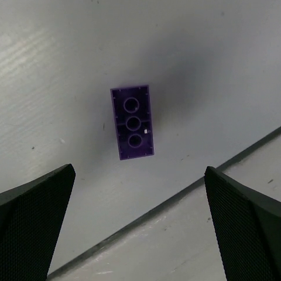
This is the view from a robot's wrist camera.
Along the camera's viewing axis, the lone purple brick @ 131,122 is nineteen centimetres out.
